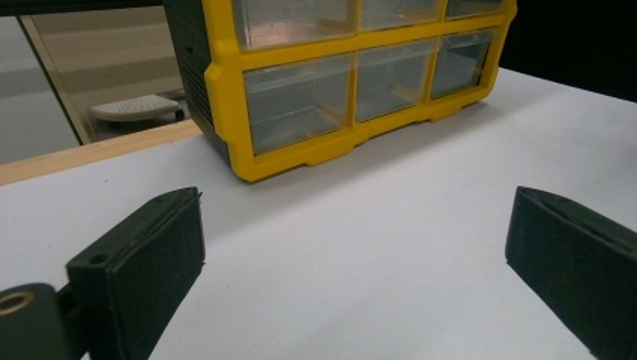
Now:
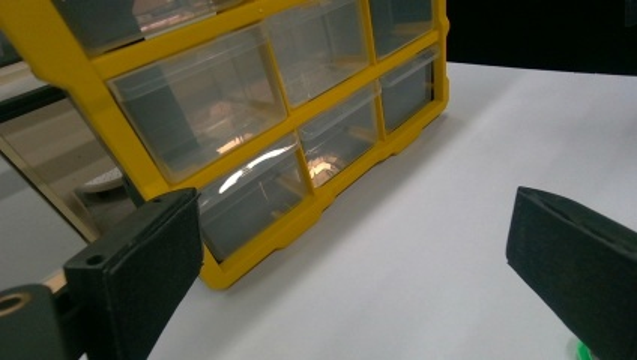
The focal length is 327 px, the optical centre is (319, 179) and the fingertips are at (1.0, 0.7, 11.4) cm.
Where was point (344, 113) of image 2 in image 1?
[404, 55]
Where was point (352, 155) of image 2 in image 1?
[393, 106]
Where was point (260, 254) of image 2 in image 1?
[290, 162]
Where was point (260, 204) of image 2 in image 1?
[298, 125]
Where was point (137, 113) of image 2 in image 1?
out of view
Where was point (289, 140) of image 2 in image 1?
[349, 57]
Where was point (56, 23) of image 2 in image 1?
out of view
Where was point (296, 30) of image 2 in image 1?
out of view
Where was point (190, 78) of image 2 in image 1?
out of view
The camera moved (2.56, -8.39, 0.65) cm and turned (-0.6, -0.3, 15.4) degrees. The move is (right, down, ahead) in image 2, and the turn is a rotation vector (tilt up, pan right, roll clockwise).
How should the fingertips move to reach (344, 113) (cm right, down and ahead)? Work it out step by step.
Same point in image 1: (404, 55)
Lens distortion: small
Without the rotation = (404, 55) rotated by (0.6, 0.3, -15.4) degrees = (370, 32)
Disparity in y = 32 - 113 = -81 px
Pixels from centre = 32 - 179 = -147 px
Depth = (focal length * move down - pixels from centre * move ahead) / disparity = (327 * (-8.39) - (-147) * 0.65) / (-81) = (-2743.53 - (-95.55)) / (-81) = -2647.98 / (-81) = 32.7 cm
Right of the camera: about 2.6 cm
Down from the camera: about -6.7 cm
Offset = (right, down, depth) - fingertips = (2.6, -6.7, 32.7) - (1.0, 0.7, 11.4) = (1.6, -7.4, 21.3) cm
Would closing now pinch that exact spot? no
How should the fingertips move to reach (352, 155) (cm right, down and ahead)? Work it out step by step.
Same point in image 1: (393, 106)
Lens distortion: small
Without the rotation = (393, 106) rotated by (0.6, 0.3, -15.4) degrees = (372, 85)
Disparity in y = 85 - 155 = -70 px
Pixels from centre = 85 - 179 = -94 px
Depth = (focal length * move down - pixels from centre * move ahead) / disparity = (327 * (-8.39) - (-94) * 0.65) / (-70) = (-2743.53 - (-61.1)) / (-70) = -2682.43 / (-70) = 38.3 cm
Right of the camera = (x - centre x) * depth / focal length = (352 - 319) * 38.3 / 327 = 3.9 cm
Down from the camera = (y - centre y) * depth / focal length = (155 - 179) * 38.3 / 327 = -2.8 cm
Offset = (right, down, depth) - fingertips = (3.9, -2.8, 38.3) - (1.0, 0.7, 11.4) = (2.9, -3.5, 26.9) cm
Would closing now pinch that exact spot? no
